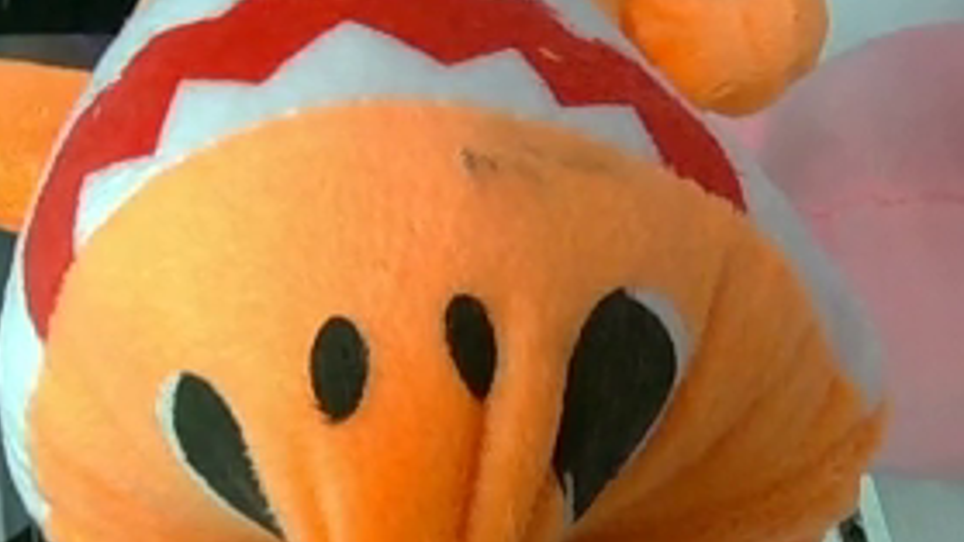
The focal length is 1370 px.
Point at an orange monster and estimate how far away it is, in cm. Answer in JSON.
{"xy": [416, 308], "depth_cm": 11.2}
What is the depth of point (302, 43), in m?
0.13
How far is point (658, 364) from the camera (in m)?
0.12
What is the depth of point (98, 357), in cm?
12.2
